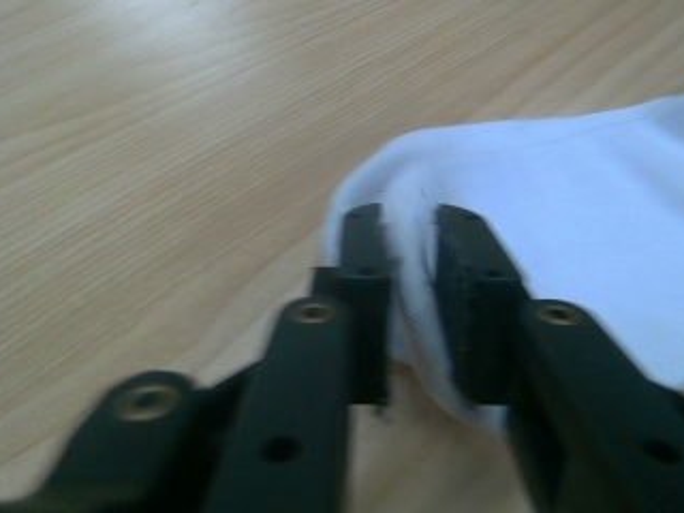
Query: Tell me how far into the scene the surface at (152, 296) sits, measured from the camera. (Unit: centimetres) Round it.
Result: around 15 cm
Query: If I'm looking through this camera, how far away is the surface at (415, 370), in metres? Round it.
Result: around 0.12 m
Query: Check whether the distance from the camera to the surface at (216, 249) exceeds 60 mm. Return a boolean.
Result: true
